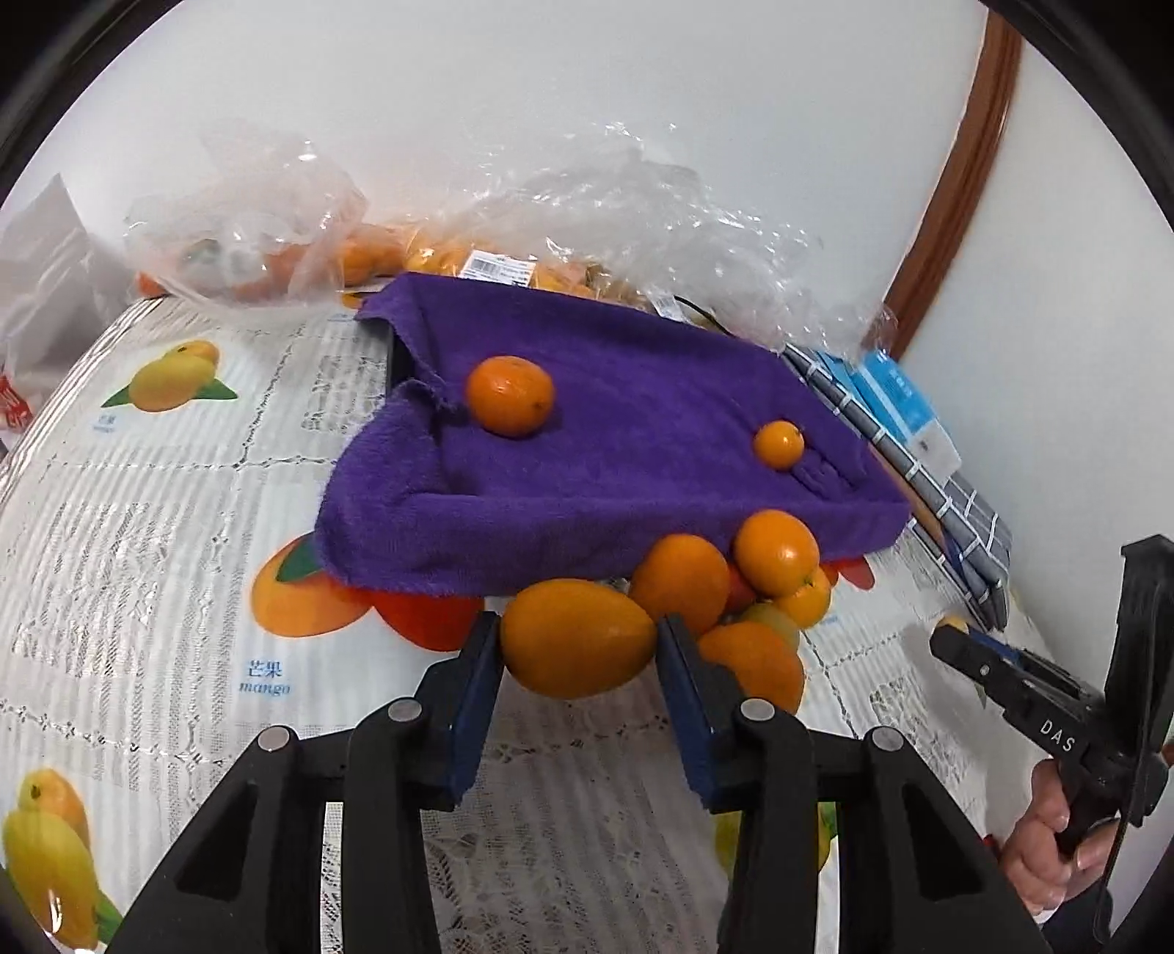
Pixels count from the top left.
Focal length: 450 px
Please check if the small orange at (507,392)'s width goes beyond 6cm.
no

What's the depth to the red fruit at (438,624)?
13.9cm

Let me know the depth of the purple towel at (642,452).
24.1cm

